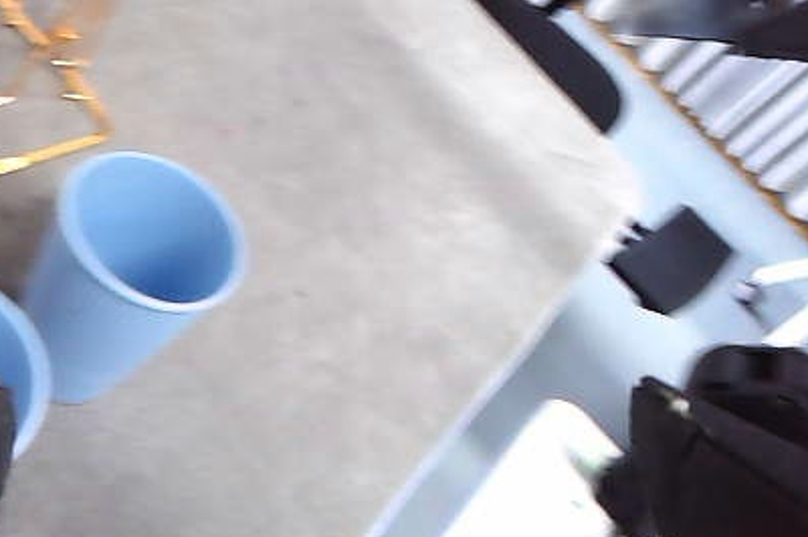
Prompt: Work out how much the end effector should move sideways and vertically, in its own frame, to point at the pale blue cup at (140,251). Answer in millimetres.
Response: 89 left, then 95 down

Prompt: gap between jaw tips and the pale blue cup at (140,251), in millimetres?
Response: 324

